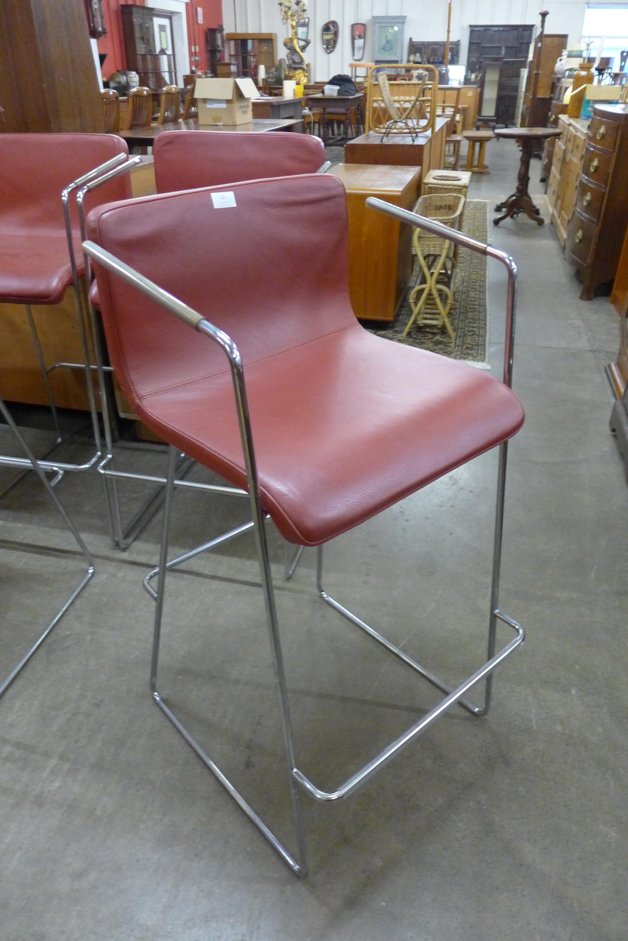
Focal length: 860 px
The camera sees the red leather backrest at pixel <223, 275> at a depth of 52 in.
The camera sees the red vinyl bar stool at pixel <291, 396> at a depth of 50 in.
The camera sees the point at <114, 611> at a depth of 73 in.
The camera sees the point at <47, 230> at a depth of 77 in.
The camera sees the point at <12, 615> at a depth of 72 in.
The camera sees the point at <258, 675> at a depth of 67 in.
